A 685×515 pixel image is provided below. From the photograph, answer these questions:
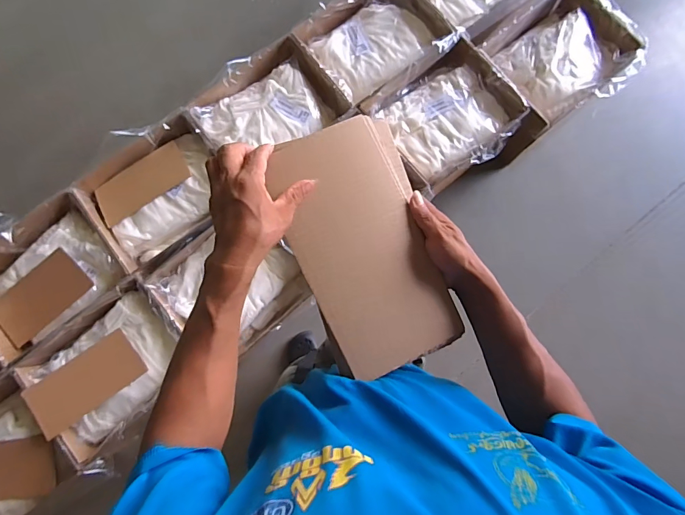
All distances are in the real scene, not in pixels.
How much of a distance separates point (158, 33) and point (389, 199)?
1604 mm

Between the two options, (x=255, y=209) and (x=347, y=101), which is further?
(x=347, y=101)

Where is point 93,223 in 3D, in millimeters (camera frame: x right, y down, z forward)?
(-697, -96, 1119)

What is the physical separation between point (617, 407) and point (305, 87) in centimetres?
163.2

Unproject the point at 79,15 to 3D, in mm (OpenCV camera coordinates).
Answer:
(-1057, -971, 1604)

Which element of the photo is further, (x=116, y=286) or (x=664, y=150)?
(x=664, y=150)

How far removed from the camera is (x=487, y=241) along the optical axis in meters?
1.518

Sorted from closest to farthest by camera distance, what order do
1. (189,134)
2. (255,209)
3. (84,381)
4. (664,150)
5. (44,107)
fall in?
(255,209) < (84,381) < (189,134) < (664,150) < (44,107)

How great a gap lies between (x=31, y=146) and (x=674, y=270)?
2357mm

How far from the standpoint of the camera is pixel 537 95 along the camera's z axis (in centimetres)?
120.5

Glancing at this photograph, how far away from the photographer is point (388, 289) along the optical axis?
472mm

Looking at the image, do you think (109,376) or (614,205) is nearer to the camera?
(109,376)

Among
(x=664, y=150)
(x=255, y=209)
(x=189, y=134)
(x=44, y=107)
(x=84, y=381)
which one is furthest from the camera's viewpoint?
(x=44, y=107)

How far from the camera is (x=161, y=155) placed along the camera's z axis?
1177 millimetres

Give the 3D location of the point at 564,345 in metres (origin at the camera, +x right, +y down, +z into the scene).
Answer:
(0.876, 0.346, 1.579)

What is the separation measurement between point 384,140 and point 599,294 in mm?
1385

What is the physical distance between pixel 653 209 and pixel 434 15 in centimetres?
100.7

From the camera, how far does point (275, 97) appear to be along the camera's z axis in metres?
1.196

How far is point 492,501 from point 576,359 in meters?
1.602

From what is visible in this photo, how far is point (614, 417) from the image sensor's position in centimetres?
155.0

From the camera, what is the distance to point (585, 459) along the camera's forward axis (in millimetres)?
339

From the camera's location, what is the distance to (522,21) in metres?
1.183

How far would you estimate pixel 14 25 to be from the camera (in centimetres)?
155.3
